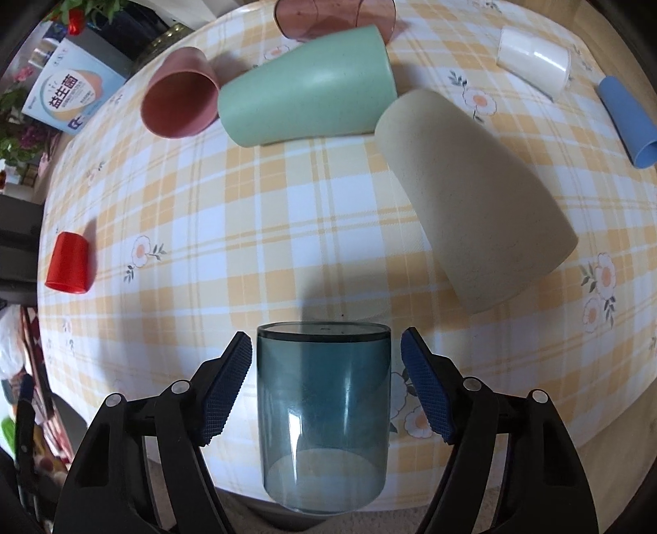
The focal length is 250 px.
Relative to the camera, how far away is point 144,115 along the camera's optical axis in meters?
0.142

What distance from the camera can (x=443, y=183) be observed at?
0.095m

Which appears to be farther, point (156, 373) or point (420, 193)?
point (156, 373)

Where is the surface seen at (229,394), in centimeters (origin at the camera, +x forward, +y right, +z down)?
(8.4, -3.6, 4.6)

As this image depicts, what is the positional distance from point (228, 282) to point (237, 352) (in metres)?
0.084

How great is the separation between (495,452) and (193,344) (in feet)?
0.810

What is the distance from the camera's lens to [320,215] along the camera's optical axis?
16.0 centimetres

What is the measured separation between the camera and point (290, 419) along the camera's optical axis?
9.0 cm

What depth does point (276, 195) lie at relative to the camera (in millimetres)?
167

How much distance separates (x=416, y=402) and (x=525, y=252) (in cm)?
11.2

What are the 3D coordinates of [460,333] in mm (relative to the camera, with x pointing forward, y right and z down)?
(136, 83, 37)

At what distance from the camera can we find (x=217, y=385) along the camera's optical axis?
0.075 m

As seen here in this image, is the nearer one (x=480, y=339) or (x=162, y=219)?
(x=480, y=339)

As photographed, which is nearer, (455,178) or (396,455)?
(455,178)

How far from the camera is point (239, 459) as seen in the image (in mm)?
159

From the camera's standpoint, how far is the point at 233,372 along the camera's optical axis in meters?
0.091

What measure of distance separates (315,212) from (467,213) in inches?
3.80

